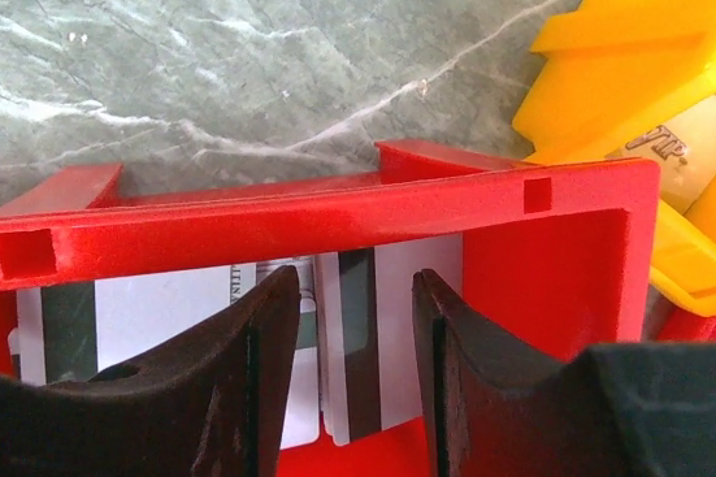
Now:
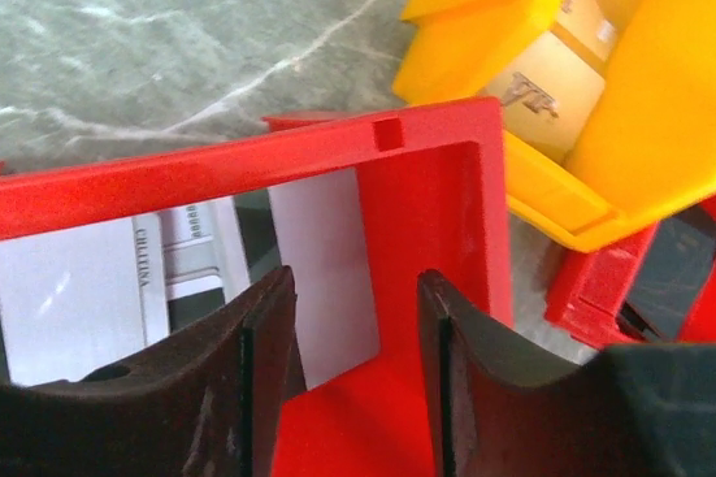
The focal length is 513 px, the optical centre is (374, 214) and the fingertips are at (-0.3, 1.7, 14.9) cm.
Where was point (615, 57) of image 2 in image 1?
out of view
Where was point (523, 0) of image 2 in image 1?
[699, 52]
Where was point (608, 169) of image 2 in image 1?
out of view
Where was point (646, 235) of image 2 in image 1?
out of view
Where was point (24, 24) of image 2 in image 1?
[168, 35]
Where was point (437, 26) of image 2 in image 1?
[578, 59]
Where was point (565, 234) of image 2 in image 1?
[684, 295]
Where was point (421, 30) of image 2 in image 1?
[557, 59]
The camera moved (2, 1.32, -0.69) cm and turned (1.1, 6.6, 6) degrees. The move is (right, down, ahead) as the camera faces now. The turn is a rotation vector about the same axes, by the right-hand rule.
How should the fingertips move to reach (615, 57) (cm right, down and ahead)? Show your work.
Match in image 1: out of view, so can't triangulate
Depth by eye: about 24.3 cm
Right of the camera = (x - centre x) * depth / focal length = (615 - 374) * 24.3 / 513 = 11.4 cm
Down from the camera = (y - centre y) * depth / focal length = (57 - 214) * 24.3 / 513 = -7.4 cm
From the fingertips = (right, down, depth) - fingertips = (11.4, -7.4, 24.3) - (-0.3, 1.7, 14.9) = (11.7, -9.1, 9.4) cm
Between the fingers? no
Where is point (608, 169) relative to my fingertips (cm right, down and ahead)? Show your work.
Match in image 1: out of view, so can't triangulate
Depth by eye: about 22.0 cm
Right of the camera = (x - centre x) * depth / focal length = (608 - 374) * 22.0 / 513 = 10.0 cm
Down from the camera = (y - centre y) * depth / focal length = (169 - 214) * 22.0 / 513 = -1.9 cm
From the fingertips = (right, down, depth) - fingertips = (10.0, -1.9, 22.0) - (-0.3, 1.7, 14.9) = (10.3, -3.6, 7.1) cm
Between the fingers? no
